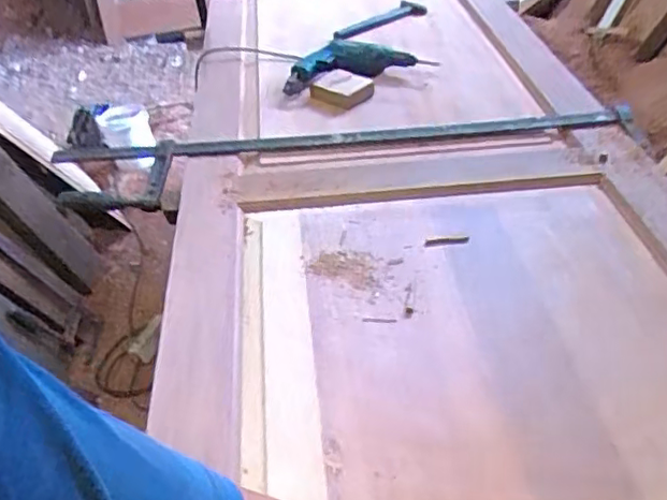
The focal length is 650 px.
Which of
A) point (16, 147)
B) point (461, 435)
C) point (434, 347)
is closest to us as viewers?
point (461, 435)

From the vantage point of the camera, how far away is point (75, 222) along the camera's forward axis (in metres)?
2.266

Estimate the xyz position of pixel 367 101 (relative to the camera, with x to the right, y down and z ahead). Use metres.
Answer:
(0.072, -0.314, 1.372)

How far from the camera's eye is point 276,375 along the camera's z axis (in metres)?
0.837

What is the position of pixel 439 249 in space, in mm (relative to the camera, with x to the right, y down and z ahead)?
(163, -1, 1001)

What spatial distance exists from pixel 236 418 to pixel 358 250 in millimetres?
316

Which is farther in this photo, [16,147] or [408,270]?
[16,147]

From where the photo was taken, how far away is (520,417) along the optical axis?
738 mm

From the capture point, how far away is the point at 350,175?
1199mm

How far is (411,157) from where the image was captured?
122.5cm

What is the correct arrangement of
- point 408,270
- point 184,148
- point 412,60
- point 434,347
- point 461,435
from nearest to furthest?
point 461,435 < point 434,347 < point 408,270 < point 184,148 < point 412,60

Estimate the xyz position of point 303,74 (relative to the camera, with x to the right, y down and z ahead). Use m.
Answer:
(-0.068, -0.399, 1.472)

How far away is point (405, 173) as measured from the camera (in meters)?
1.235

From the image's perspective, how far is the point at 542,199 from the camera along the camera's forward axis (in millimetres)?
1091

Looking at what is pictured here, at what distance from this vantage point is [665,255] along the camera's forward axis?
0.946 metres

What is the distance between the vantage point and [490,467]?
0.699 meters

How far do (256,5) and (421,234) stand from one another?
3.645ft

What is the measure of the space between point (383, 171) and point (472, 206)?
0.207m

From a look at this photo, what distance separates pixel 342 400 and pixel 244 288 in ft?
0.808

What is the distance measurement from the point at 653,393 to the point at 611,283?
20.3 centimetres

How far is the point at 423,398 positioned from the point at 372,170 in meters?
0.545

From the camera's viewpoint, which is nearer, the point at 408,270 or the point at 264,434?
the point at 264,434

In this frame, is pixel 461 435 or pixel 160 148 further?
pixel 160 148
